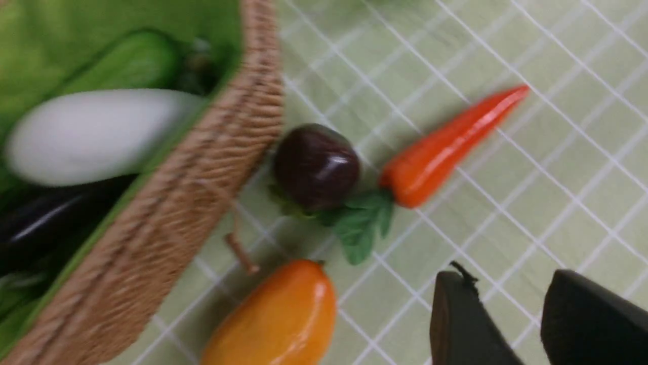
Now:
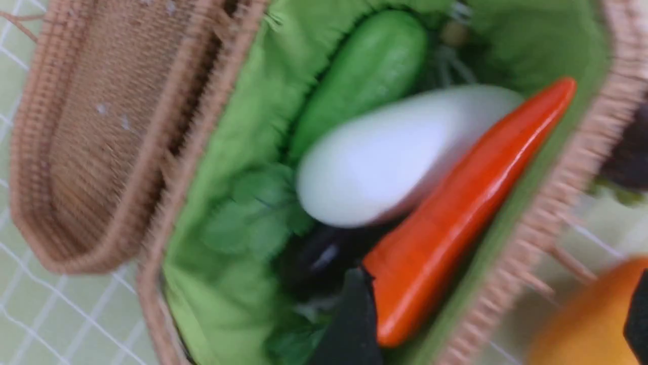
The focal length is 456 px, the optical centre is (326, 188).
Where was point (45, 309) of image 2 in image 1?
out of view
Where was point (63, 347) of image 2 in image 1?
out of view
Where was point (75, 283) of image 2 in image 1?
out of view
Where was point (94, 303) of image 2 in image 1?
out of view
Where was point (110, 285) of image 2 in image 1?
out of view
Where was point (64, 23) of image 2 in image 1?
out of view
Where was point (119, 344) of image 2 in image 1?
out of view
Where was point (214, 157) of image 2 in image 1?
out of view
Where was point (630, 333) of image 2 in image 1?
on the gripper
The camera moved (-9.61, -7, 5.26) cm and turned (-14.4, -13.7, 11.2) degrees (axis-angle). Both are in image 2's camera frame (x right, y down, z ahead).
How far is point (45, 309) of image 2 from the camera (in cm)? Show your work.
Same point in image 1: out of view, so can't triangulate
Depth by eye ≈ 39.5 cm
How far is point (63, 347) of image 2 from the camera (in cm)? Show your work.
Same point in image 1: out of view, so can't triangulate
Depth by eye ≈ 39.4 cm
